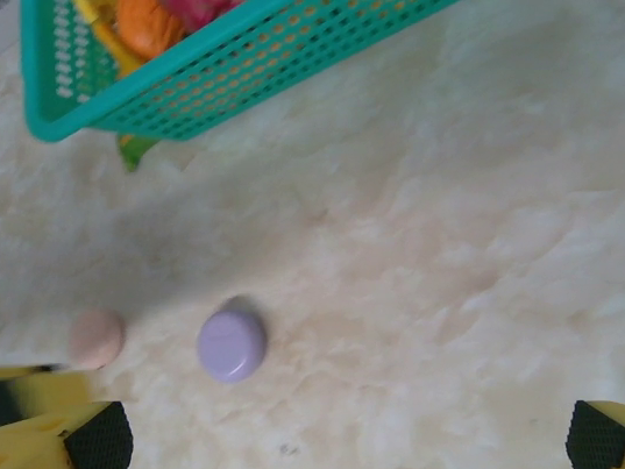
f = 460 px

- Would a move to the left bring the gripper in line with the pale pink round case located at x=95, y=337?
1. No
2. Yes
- 2. Yes
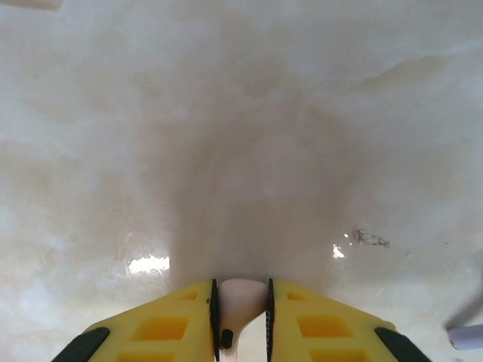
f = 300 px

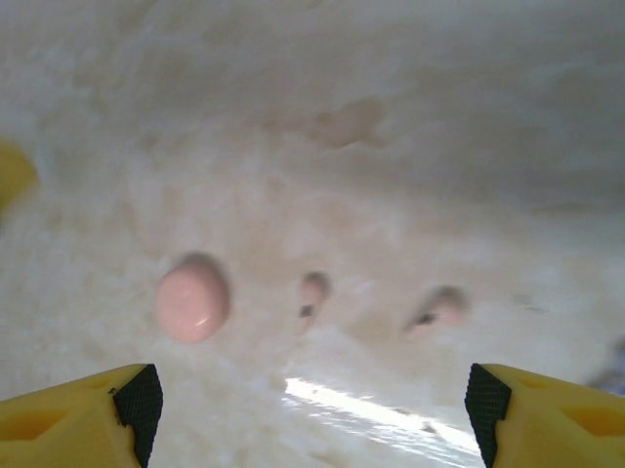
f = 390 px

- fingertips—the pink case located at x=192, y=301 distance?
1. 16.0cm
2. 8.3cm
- 1. 16.0cm
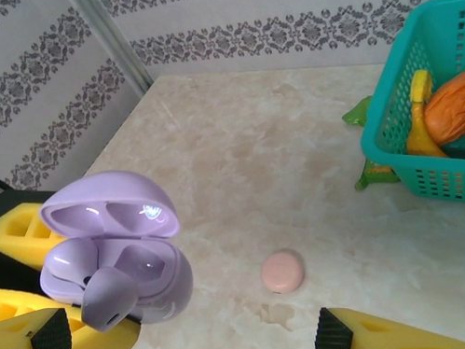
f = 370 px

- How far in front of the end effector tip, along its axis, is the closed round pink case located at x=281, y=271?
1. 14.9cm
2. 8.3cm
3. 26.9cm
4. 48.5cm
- 3. 26.9cm
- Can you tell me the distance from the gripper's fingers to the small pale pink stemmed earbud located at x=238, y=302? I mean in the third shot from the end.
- 0.7cm.
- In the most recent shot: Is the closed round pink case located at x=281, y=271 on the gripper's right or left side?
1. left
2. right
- 2. right
